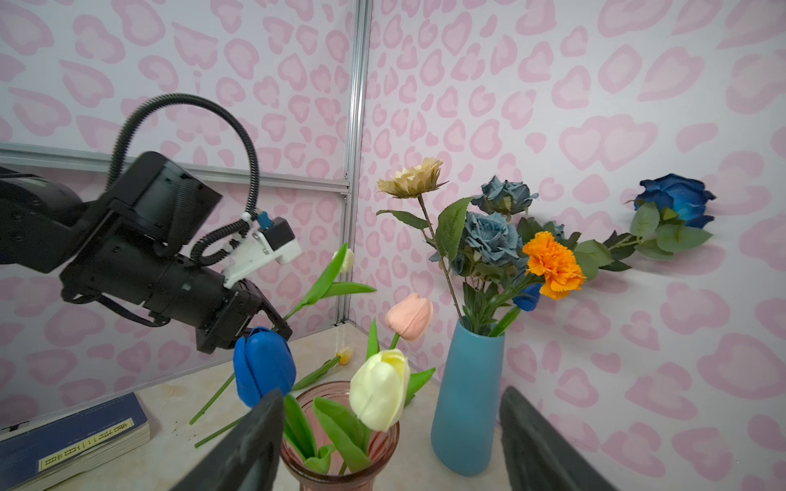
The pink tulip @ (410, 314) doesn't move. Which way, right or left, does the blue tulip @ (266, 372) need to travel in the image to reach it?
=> Right.
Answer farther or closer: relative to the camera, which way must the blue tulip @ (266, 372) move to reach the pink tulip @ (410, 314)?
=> Farther.
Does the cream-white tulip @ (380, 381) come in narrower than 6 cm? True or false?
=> True.
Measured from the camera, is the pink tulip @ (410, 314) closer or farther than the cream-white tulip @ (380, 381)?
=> Farther.
